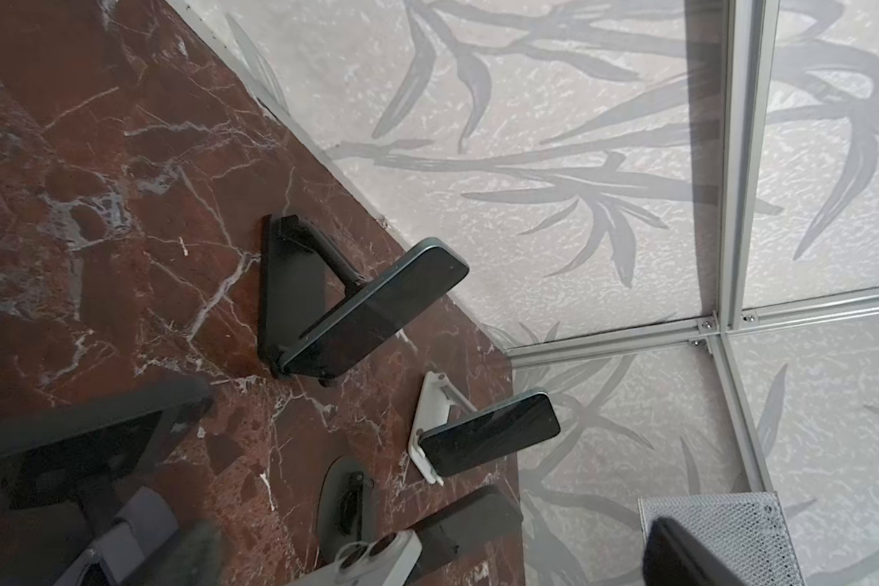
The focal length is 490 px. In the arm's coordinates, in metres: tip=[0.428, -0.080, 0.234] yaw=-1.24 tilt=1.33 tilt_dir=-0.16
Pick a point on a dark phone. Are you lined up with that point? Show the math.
Dark phone: pixel (518, 422)
Going straight down, the gripper lands at: (12, 571)
Gap right in the picture ≈ 0.409 m
Gap up in the picture ≈ 0.139 m
Picture right, in the arm's axes = (cos(yaw), sin(yaw)) = (cos(-1.24), sin(-1.24)) = (0.325, -0.946)
Picture up, in the arm's axes = (-sin(yaw), cos(yaw)) = (0.946, 0.325)
Move = gap right * picture right + gap up * picture up = 0.409 * (0.325, -0.946) + 0.139 * (0.946, 0.325) = (0.264, -0.342) m
New position = tip + move = (0.428, -0.080) + (0.264, -0.342) = (0.692, -0.422) m
Length of the move = sqrt(0.264^2 + (-0.342)^2) = 0.432 m
Lined up (within 0.02 m)? 0.432 >= 0.02, so no
